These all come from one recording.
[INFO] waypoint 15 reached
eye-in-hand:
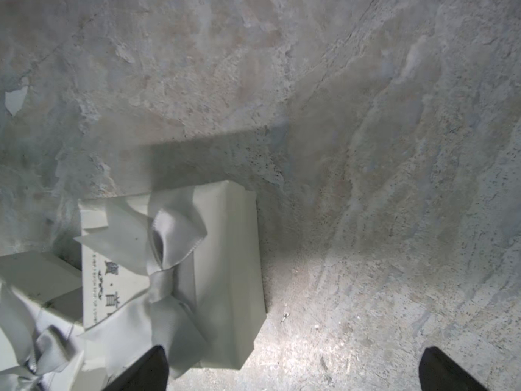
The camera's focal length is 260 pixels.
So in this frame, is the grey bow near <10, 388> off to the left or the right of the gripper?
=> left
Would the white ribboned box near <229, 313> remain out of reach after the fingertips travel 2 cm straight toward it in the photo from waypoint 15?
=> Yes.
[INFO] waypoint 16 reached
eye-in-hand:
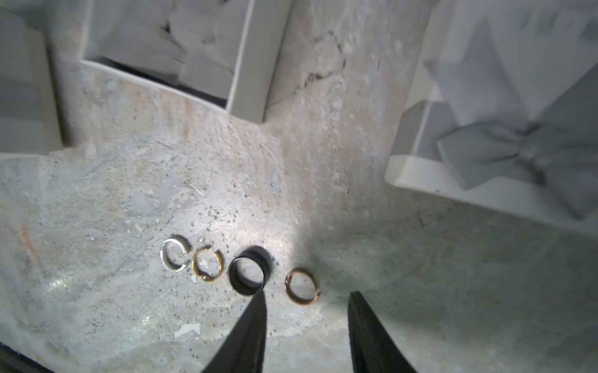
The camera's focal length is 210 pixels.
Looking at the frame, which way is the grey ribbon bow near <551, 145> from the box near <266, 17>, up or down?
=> down
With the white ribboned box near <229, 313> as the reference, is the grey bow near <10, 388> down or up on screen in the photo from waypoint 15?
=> down
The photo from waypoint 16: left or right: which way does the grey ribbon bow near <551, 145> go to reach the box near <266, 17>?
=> left
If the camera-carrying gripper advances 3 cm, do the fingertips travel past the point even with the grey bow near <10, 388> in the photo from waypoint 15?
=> Yes.
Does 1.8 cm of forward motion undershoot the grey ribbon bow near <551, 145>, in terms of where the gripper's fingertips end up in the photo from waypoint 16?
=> No.
